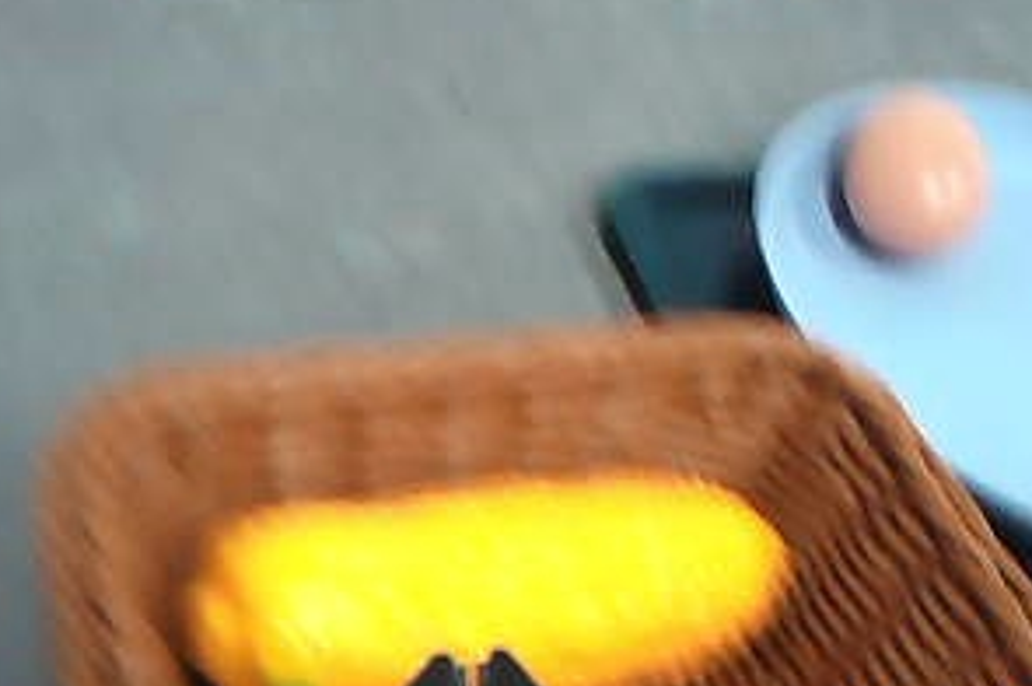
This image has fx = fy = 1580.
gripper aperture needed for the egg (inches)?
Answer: Approx. 2in.
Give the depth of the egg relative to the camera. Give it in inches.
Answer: Approx. 19in.
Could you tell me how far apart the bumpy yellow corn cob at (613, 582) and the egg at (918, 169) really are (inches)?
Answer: Approx. 9in.
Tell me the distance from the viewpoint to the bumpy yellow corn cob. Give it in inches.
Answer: Approx. 13in.
